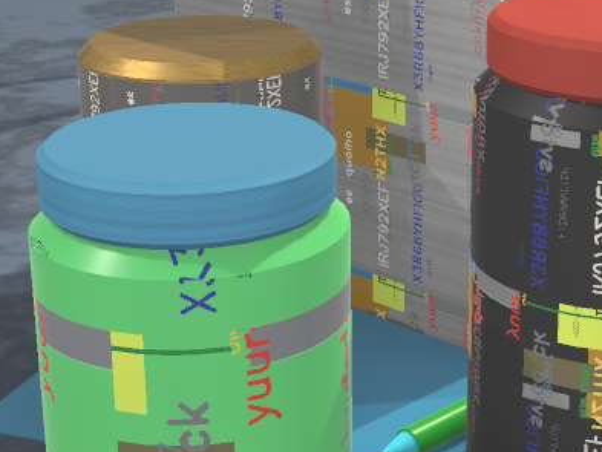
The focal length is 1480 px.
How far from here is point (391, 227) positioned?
507 mm

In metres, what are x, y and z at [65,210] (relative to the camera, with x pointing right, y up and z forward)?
(-0.051, 0.003, 0.325)

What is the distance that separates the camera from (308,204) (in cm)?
32.7

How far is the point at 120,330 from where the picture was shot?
1.056ft

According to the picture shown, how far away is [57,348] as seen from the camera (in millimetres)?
336

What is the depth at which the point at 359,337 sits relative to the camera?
0.509 metres

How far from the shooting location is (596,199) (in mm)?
346

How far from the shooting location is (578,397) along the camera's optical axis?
0.365m

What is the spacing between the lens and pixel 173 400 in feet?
1.066

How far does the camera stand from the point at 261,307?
0.322m
